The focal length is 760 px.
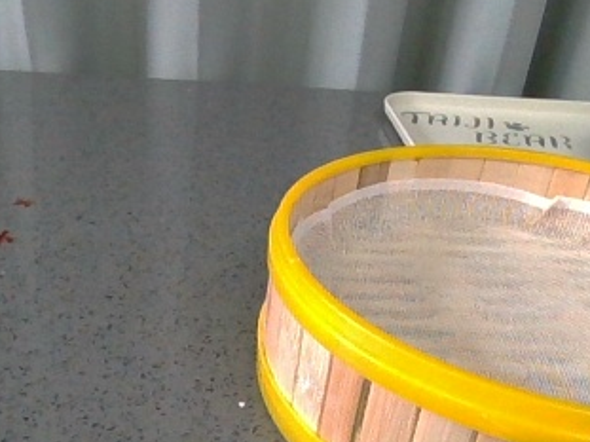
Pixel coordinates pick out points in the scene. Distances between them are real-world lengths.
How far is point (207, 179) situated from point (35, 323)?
203 mm

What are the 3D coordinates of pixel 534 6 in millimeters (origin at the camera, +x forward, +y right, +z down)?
(723, 207, -186)

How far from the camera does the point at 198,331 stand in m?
0.346

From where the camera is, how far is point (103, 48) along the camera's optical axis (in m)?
0.724

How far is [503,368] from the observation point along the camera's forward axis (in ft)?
0.969

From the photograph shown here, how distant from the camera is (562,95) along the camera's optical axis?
77.7 cm

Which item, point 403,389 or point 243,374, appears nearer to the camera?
point 403,389

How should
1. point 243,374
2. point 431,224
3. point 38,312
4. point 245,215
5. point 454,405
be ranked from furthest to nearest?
point 245,215 → point 431,224 → point 38,312 → point 243,374 → point 454,405

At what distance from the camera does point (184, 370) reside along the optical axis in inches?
12.48

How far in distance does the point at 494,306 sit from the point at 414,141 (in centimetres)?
30.8

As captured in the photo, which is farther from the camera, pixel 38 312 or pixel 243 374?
pixel 38 312

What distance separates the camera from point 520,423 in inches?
8.53

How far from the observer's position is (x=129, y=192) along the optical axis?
1.589 feet

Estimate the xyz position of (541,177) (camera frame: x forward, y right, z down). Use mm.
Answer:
(406, 124, -21)

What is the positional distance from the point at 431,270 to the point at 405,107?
373 mm

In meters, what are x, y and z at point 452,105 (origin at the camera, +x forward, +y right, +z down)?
(0.728, 0.141, -0.103)

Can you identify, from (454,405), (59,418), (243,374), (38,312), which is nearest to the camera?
(454,405)

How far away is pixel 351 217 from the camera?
37.7 centimetres

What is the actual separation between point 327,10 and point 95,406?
1.682 feet

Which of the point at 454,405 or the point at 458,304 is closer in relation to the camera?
the point at 454,405

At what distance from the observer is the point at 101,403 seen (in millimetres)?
290

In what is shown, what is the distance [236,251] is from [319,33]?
0.363 metres

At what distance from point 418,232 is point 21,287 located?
20.0cm
